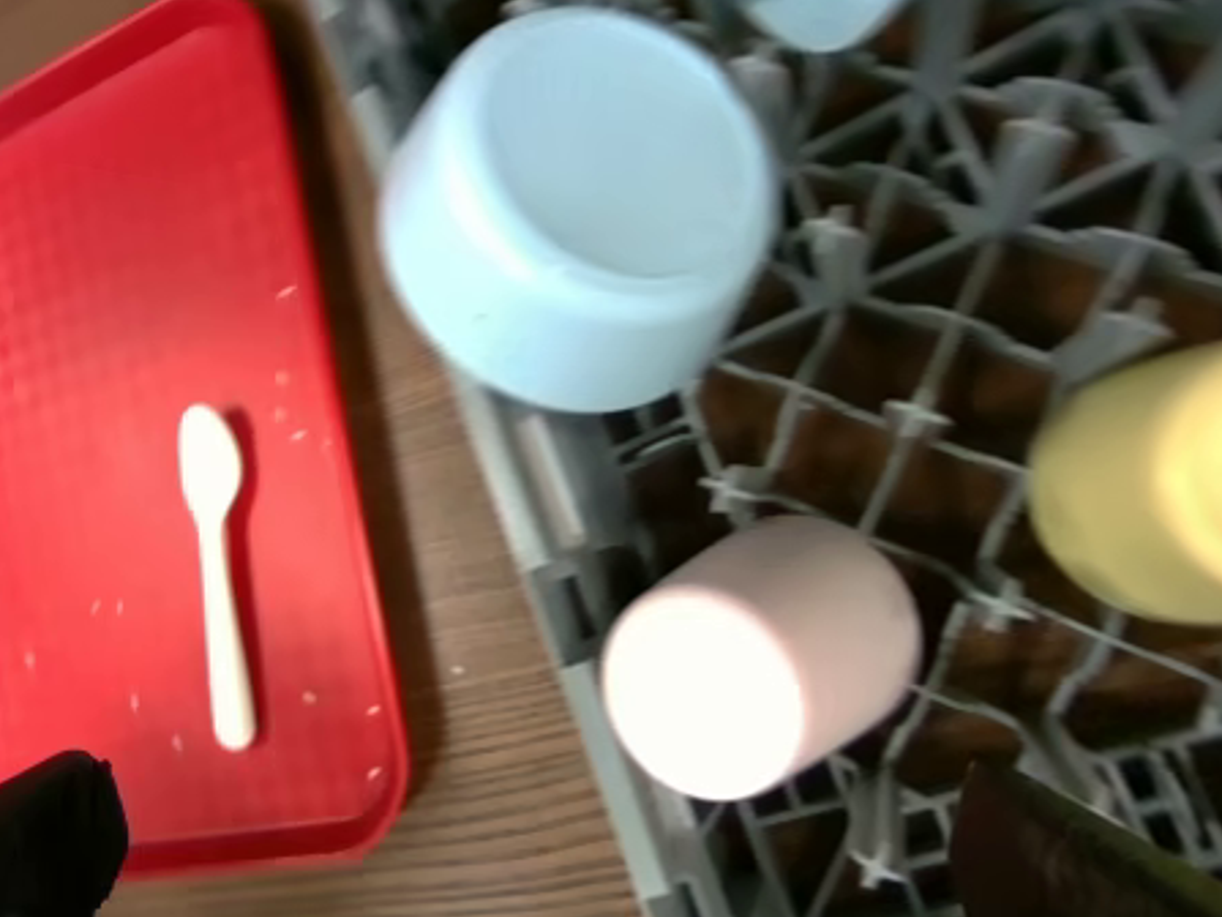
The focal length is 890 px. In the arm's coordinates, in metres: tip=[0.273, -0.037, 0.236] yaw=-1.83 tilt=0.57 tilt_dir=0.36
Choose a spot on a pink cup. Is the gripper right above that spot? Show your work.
Pink cup: at (765, 650)
Spot straight below the gripper: (718, 630)
Offset right in the picture ~ 0.011 m
Offset up in the picture ~ -0.004 m
Picture right, in the arm's axes = (cos(yaw), sin(yaw)) = (cos(-1.83), sin(-1.83)) = (-0.256, -0.967)
Picture up, in the arm's axes = (-sin(yaw), cos(yaw)) = (0.967, -0.256)
Move = offset right * picture right + offset up * picture up = 0.011 * (-0.256, -0.967) + (-0.004) * (0.967, -0.256) = (-0.007, -0.010) m
Goal = tip + move = (0.273, -0.037) + (-0.007, -0.010) = (0.266, -0.047) m
Length of the move = sqrt((-0.007)**2 + (-0.010)**2) = 0.012 m
Lined up (within 0.02 m)? 0.012 < 0.02, so yes
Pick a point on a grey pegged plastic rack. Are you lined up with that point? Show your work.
Grey pegged plastic rack: at (1097, 186)
Spot straight below the gripper: (718, 630)
Offset right in the picture ~ 0.104 m
Offset up in the picture ~ 0.132 m
Picture right, in the arm's axes = (cos(yaw), sin(yaw)) = (cos(-1.83), sin(-1.83)) = (-0.256, -0.967)
Picture up, in the arm's axes = (-sin(yaw), cos(yaw)) = (0.967, -0.256)
Move = offset right * picture right + offset up * picture up = 0.104 * (-0.256, -0.967) + 0.132 * (0.967, -0.256) = (0.101, -0.134) m
Goal = tip + move = (0.273, -0.037) + (0.101, -0.134) = (0.374, -0.171) m
Length of the move = sqrt(0.101**2 + (-0.134)**2) = 0.168 m
Lined up (within 0.02 m)? 0.168 >= 0.02, so no
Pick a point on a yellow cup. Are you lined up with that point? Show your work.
Yellow cup: at (1220, 492)
Spot straight below the gripper: (718, 630)
Offset right in the picture ~ 0.102 m
Offset up in the picture ~ 0.035 m
Picture right, in the arm's axes = (cos(yaw), sin(yaw)) = (cos(-1.83), sin(-1.83)) = (-0.256, -0.967)
Picture up, in the arm's axes = (-sin(yaw), cos(yaw)) = (0.967, -0.256)
Move = offset right * picture right + offset up * picture up = 0.102 * (-0.256, -0.967) + 0.035 * (0.967, -0.256) = (0.008, -0.108) m
Goal = tip + move = (0.273, -0.037) + (0.008, -0.108) = (0.281, -0.145) m
Length of the move = sqrt(0.008**2 + (-0.108)**2) = 0.108 m
Lined up (within 0.02 m)? 0.108 >= 0.02, so no
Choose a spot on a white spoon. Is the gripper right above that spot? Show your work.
White spoon: at (214, 468)
Spot straight below the gripper: (718, 630)
Offset right in the picture ~ -0.247 m
Offset up in the picture ~ 0.045 m
Picture right, in the arm's axes = (cos(yaw), sin(yaw)) = (cos(-1.83), sin(-1.83)) = (-0.256, -0.967)
Picture up, in the arm's axes = (-sin(yaw), cos(yaw)) = (0.967, -0.256)
Move = offset right * picture right + offset up * picture up = -0.247 * (-0.256, -0.967) + 0.045 * (0.967, -0.256) = (0.107, 0.227) m
Goal = tip + move = (0.273, -0.037) + (0.107, 0.227) = (0.380, 0.190) m
Length of the move = sqrt(0.107**2 + 0.227**2) = 0.251 m
Lined up (within 0.02 m)? 0.251 >= 0.02, so no
